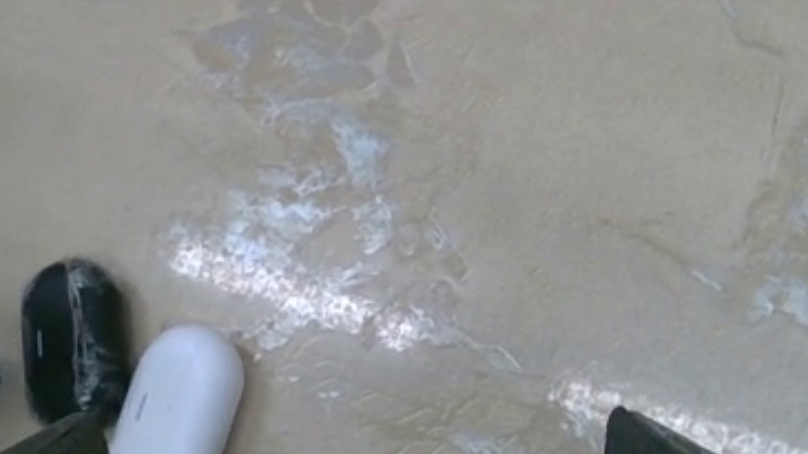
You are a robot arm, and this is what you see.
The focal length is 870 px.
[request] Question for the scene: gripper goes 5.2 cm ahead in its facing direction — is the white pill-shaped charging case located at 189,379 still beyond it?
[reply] yep
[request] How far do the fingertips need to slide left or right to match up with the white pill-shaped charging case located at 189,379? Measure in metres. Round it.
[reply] Close to 0.06 m to the left.
